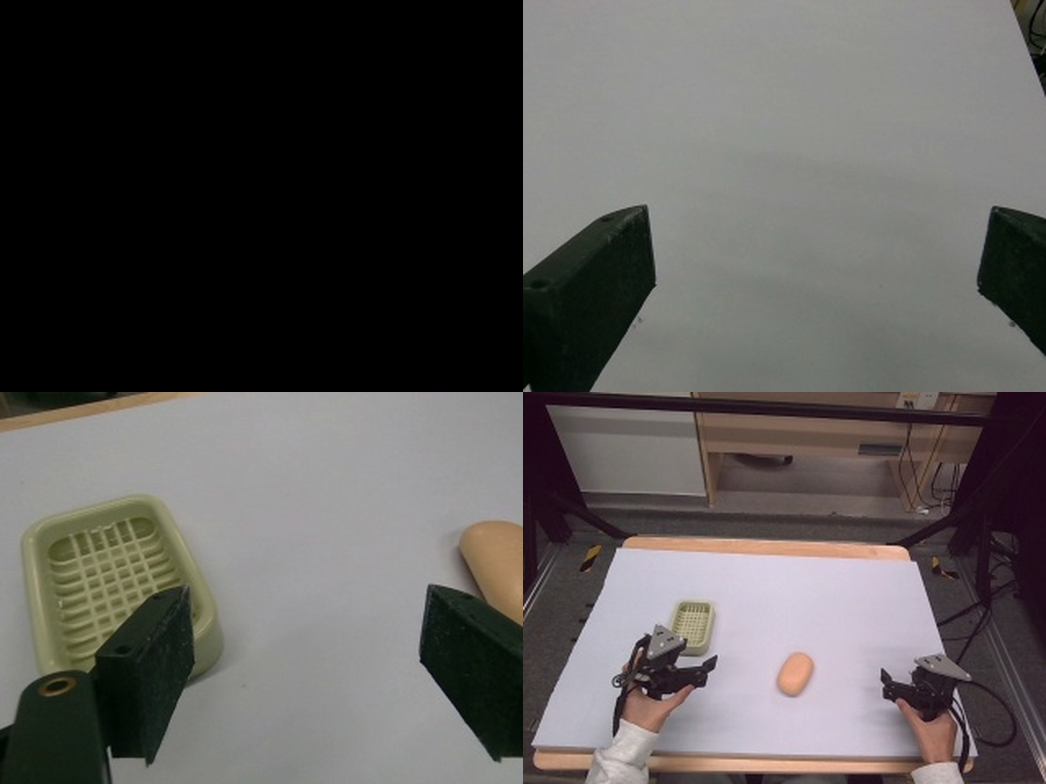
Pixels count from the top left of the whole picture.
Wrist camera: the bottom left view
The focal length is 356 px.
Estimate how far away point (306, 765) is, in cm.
16.6
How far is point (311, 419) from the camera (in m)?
0.368
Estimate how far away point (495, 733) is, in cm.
6.9
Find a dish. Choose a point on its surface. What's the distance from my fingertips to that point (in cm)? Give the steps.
Where the fingertips would meet: pixel (301, 611), depth ~ 11.4 cm
Dish: pixel (113, 584), depth ~ 20.5 cm
Ahead = object depth - fingertip depth = 20.5 - 11.4 = 9.1 cm
Right of the fingertips ~ -10.1 cm
Down from the fingertips ~ -1.0 cm
Distance = sqrt(ahead**2 + right**2 + down**2) = sqrt(9.1**2 + (-10.1)**2 + (-1.0)**2) = 13.6 cm
